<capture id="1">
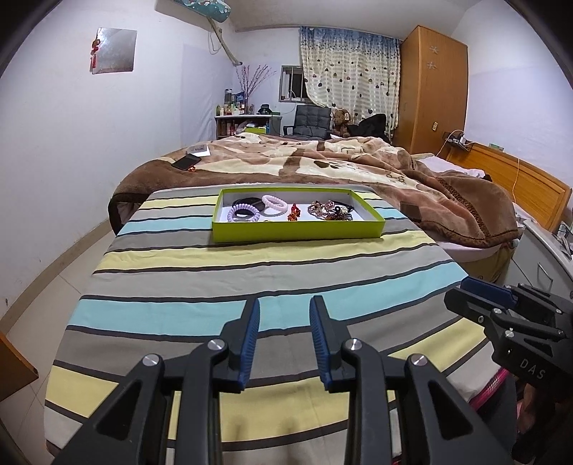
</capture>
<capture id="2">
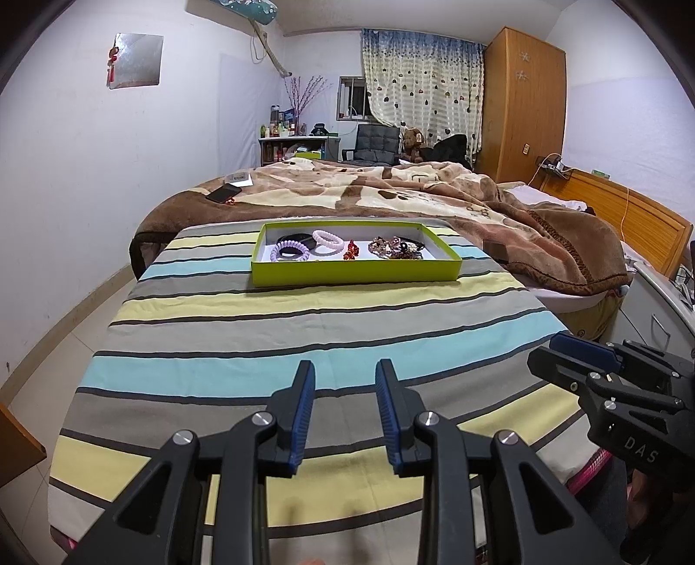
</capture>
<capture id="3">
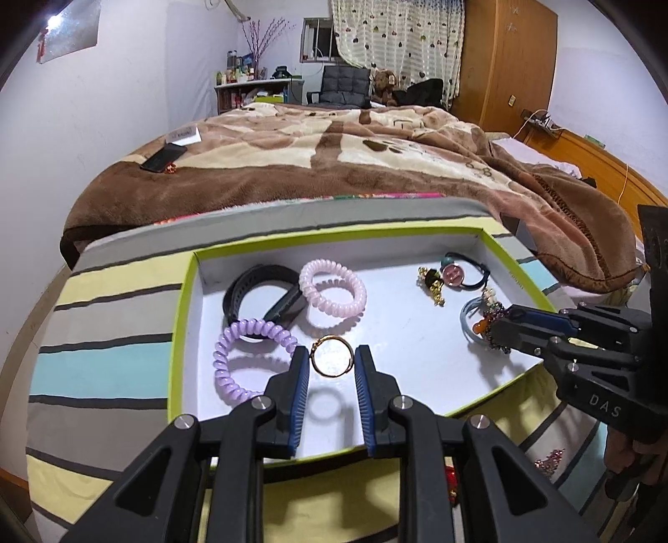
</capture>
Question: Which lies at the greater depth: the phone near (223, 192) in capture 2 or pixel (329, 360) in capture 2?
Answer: The phone near (223, 192) in capture 2.

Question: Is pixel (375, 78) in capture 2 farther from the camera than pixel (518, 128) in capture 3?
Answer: Yep.

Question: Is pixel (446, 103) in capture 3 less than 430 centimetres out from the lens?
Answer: Yep.

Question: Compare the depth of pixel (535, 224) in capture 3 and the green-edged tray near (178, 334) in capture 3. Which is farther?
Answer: Pixel (535, 224) in capture 3.

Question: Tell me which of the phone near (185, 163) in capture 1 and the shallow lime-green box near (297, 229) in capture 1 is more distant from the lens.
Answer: The phone.

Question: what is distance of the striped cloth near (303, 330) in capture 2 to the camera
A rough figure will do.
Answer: About 26 centimetres.

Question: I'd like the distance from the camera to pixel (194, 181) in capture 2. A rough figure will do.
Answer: About 161 centimetres.

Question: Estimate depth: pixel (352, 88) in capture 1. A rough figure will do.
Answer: About 209 centimetres.

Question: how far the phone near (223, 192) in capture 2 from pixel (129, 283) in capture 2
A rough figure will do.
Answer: About 94 centimetres.

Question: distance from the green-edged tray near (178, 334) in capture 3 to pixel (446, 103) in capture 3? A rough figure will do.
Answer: About 265 centimetres.

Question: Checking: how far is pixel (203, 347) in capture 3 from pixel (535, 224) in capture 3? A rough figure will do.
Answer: About 73 centimetres.

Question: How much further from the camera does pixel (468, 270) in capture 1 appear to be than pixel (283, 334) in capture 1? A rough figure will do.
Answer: About 38 centimetres.

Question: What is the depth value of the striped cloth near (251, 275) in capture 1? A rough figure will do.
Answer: About 26 centimetres.

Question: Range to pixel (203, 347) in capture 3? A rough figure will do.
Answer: About 15 centimetres.

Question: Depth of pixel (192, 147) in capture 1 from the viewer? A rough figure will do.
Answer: About 98 centimetres.

